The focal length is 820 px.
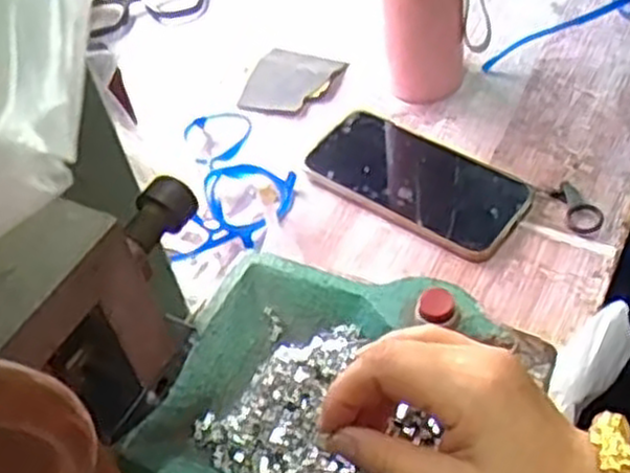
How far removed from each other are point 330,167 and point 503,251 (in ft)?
0.471

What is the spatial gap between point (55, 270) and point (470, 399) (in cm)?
21.4

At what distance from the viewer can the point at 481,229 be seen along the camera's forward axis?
0.565 m

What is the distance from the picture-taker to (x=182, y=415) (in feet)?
1.392

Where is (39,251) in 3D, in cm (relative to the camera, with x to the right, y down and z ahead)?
(-5.0, 0.3, 15.5)

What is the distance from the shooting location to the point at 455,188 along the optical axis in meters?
0.582

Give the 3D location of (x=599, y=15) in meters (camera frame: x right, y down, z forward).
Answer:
(0.237, -0.185, 0.674)

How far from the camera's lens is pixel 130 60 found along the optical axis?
0.784m

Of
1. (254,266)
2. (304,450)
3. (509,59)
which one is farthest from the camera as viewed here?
(509,59)

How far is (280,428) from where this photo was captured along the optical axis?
1.355ft

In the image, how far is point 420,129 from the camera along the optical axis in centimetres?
63.4

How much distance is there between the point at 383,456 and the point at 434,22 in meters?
0.378

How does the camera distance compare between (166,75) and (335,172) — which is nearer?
(335,172)

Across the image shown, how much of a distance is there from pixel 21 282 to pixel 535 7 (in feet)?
2.285

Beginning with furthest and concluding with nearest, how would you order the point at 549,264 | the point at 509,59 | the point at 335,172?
the point at 509,59, the point at 335,172, the point at 549,264

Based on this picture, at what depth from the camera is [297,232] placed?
0.583 metres

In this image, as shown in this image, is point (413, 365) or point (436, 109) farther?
point (436, 109)

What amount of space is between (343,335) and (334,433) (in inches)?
3.97

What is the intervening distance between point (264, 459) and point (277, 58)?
398mm

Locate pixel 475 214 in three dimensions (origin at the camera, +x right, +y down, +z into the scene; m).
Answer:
(0.113, -0.016, 0.569)

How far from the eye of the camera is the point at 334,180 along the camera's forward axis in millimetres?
599

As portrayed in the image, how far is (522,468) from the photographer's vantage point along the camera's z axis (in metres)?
0.325
